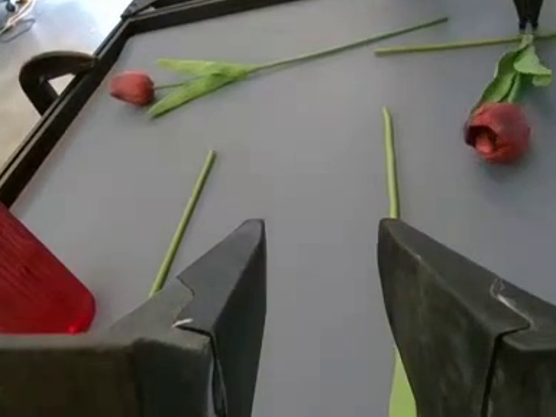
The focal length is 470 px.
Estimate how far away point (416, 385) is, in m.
0.084
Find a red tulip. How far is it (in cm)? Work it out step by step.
Location: (497, 133)
Edges: (465, 133), (529, 133)
Size in the image = 529 − 465 = 64 px
Physical size ≈ 3.8 cm
Distance from the camera = focal length × physical size / size in the image = 470 × 3.8 / 64 = 27.9 cm
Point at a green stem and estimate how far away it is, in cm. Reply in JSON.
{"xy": [210, 155], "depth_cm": 38.1}
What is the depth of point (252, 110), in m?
0.413
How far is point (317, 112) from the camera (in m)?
0.384
